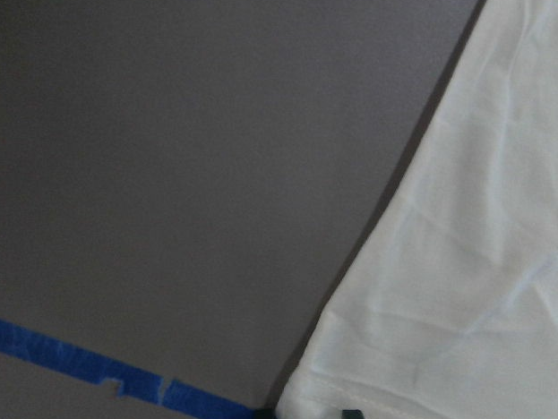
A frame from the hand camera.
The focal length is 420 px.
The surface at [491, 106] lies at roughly six inches from the camera.
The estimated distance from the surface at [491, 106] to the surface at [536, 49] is one inch.
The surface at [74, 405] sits six inches from the camera.
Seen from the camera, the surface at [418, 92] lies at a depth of six inches.
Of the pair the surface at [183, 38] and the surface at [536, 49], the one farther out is the surface at [536, 49].
